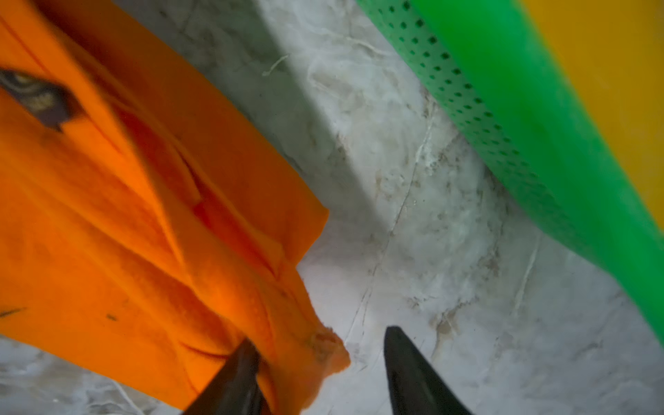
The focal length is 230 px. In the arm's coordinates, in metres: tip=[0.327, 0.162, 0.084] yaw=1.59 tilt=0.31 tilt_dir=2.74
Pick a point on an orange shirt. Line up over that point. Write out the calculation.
Orange shirt: pixel (150, 218)
Where the gripper would land: (316, 264)
Gap right in the picture ≈ -0.066 m
Gap up in the picture ≈ 0.046 m
Picture right, in the arm's axes = (cos(yaw), sin(yaw)) = (cos(1.59), sin(1.59)) = (-0.019, 1.000)
Picture up, in the arm's axes = (-sin(yaw), cos(yaw)) = (-1.000, -0.019)
Move = gap right × picture right + gap up × picture up = -0.066 × (-0.019, 1.000) + 0.046 × (-1.000, -0.019) = (-0.045, -0.067) m
New position = tip + move = (0.327, 0.162) + (-0.045, -0.067) = (0.282, 0.095) m
Distance to move = √((-0.045)² + (-0.067)²) = 0.081 m
Lined up before the move (within 0.02 m)? 0.081 ≥ 0.02, so no
